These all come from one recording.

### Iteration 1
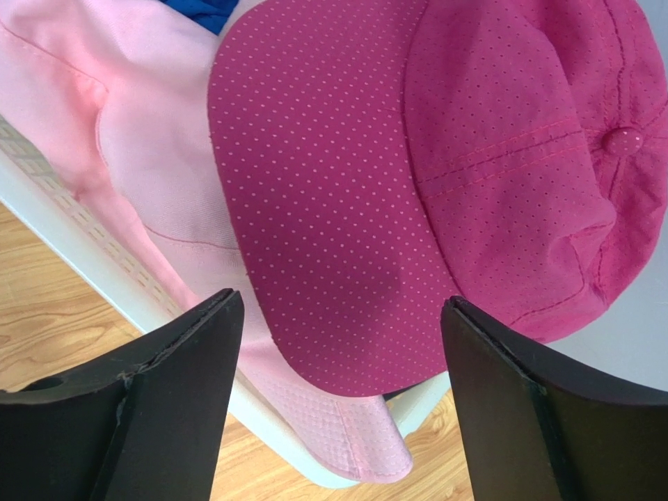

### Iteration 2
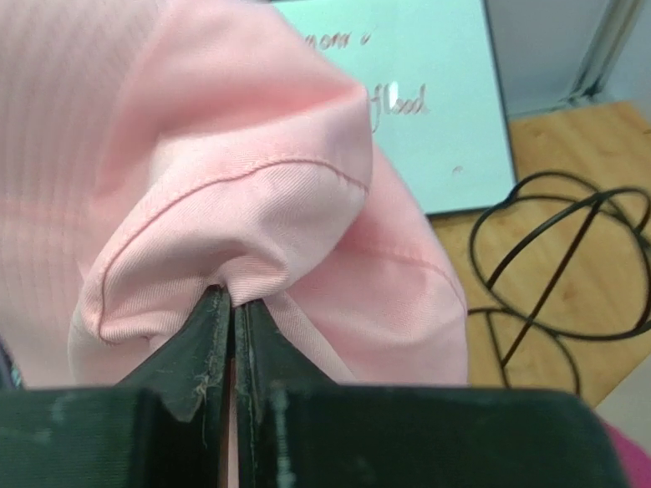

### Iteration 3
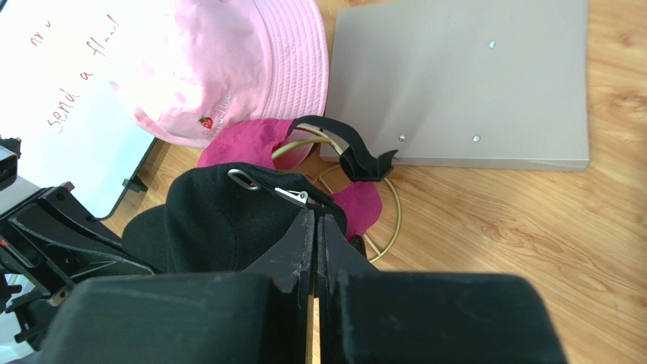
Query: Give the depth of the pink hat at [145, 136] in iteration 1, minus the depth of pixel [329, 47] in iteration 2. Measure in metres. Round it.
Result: -0.51 m
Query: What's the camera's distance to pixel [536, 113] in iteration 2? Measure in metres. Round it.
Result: approximately 0.88 m
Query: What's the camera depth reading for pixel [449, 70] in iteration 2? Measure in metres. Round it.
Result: approximately 0.71 m
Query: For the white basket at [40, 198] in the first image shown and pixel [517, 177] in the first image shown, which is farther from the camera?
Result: the white basket at [40, 198] in the first image shown
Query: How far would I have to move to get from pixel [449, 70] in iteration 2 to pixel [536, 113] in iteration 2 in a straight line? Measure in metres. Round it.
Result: approximately 0.24 m
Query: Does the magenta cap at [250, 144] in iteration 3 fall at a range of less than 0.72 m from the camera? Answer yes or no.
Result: yes
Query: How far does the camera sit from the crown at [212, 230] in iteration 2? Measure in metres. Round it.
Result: approximately 0.13 m
